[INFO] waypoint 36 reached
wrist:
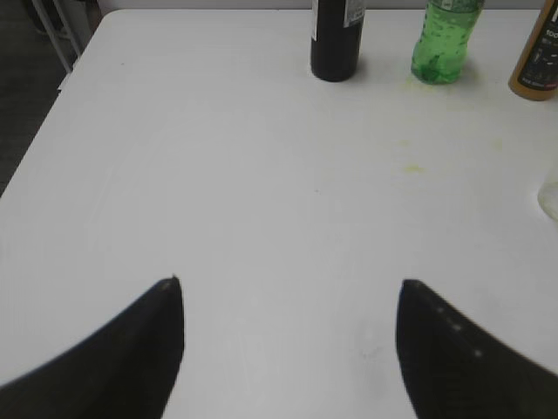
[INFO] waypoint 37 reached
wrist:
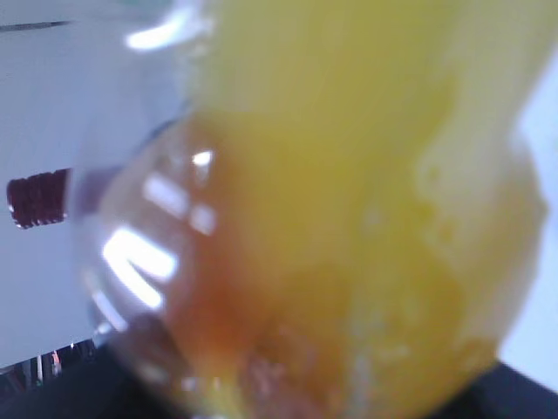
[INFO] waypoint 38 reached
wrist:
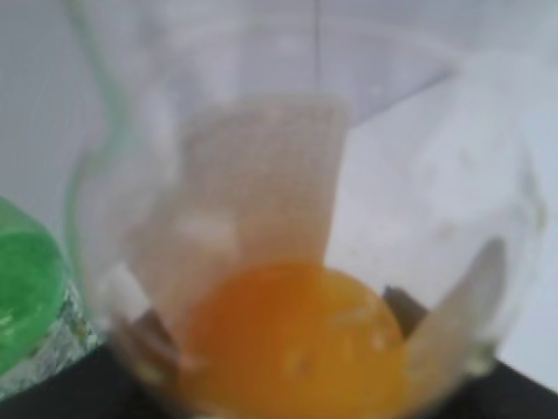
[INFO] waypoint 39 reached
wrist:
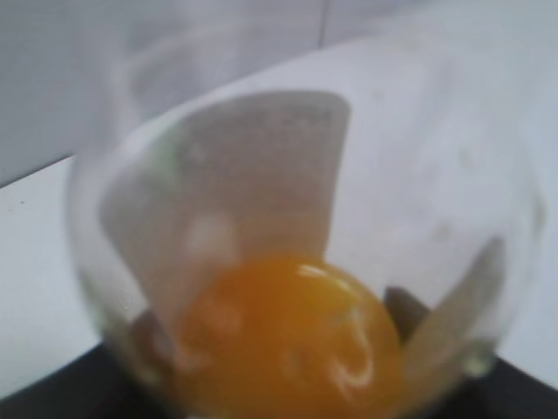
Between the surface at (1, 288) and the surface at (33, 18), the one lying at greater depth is the surface at (33, 18).
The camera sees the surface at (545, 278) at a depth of 213 mm.
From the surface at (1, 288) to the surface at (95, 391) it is 160 mm.
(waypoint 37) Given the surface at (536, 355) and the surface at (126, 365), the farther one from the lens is the surface at (536, 355).
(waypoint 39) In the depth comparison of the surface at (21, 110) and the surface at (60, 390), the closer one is the surface at (60, 390).
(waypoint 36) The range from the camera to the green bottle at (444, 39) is 519 mm.
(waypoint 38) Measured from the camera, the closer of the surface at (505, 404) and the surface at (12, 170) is the surface at (505, 404).
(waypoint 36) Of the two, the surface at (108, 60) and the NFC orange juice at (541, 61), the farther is the surface at (108, 60).
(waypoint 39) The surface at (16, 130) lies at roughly 254 mm from the camera.
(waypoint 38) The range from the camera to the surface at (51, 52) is 285 mm.
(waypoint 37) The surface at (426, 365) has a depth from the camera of 82 mm.
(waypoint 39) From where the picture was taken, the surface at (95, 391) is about 68 mm away.
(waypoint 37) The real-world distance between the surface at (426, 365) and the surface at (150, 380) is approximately 52 mm.
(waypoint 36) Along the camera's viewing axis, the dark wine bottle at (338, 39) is 531 mm out.
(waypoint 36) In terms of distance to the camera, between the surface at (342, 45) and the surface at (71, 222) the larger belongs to the surface at (342, 45).
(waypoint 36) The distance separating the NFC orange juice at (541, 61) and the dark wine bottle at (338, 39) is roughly 238 mm.
